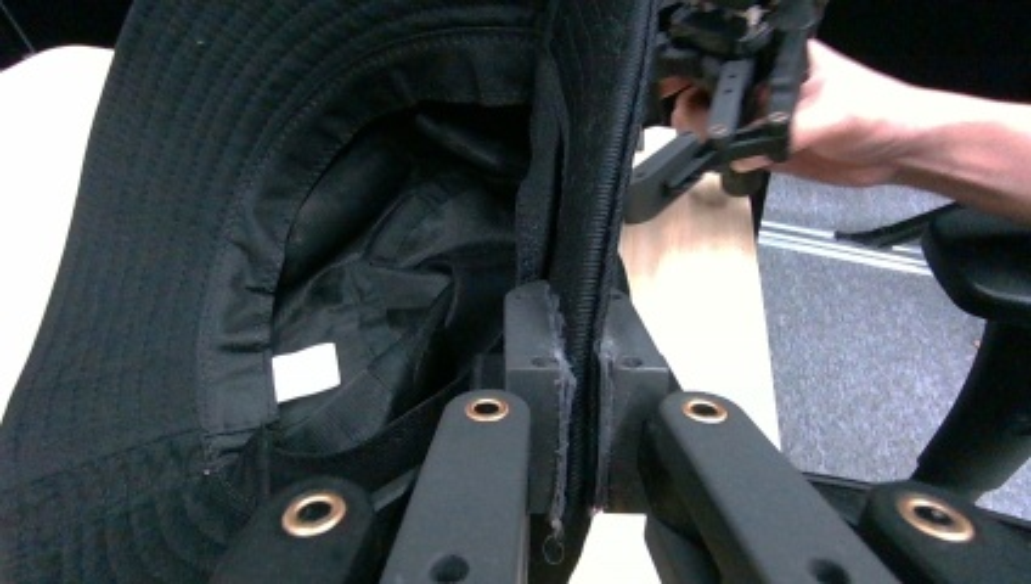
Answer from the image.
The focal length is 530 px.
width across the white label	2.9 centimetres
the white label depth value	24.3 centimetres
